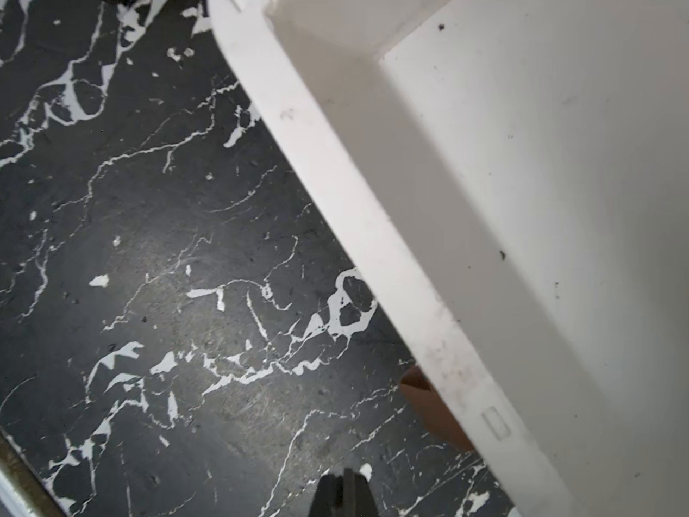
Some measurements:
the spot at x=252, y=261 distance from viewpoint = 17.1cm.
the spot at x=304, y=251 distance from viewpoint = 16.9cm.
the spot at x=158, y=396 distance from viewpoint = 17.3cm.
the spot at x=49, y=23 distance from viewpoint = 17.7cm.
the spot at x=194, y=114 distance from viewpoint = 17.3cm.
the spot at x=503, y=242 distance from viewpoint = 16.4cm.
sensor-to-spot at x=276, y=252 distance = 17.0cm.
